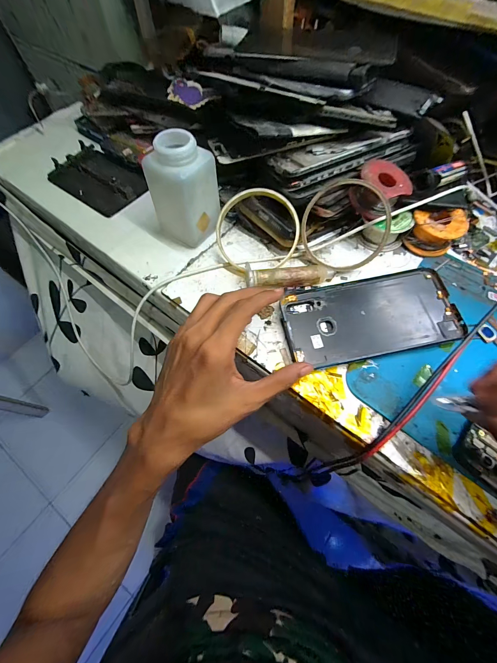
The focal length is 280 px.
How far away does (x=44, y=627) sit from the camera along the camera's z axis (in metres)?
0.221

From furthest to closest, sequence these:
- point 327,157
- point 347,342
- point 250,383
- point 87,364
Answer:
point 87,364 → point 327,157 → point 347,342 → point 250,383

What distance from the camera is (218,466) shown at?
0.473 m

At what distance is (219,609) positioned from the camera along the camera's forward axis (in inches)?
14.11

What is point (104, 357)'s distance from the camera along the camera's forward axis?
1.374 feet

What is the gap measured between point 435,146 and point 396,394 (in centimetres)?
27.0

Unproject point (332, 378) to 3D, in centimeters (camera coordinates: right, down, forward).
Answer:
(7.2, 4.0, 23.8)

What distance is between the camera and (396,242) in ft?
1.001

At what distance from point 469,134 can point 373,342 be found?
0.252m

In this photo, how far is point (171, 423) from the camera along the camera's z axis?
7.91 inches

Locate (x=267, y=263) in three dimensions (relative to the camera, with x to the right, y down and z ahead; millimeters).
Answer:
(20, -72, 295)

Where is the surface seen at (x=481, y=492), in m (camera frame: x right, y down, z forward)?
(0.168, 0.116, 0.200)

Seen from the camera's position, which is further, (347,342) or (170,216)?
(170,216)

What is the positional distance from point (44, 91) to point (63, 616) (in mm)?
1035

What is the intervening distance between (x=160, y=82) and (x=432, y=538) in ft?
1.863

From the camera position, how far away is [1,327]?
4.018ft

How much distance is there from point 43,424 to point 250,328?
1322 millimetres

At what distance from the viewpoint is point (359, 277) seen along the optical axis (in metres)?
0.291

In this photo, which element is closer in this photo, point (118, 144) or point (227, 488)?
point (118, 144)

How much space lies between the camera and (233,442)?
390 mm

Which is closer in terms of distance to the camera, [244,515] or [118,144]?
[118,144]

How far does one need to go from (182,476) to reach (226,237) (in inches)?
15.67

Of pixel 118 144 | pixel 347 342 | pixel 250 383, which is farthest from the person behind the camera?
pixel 118 144
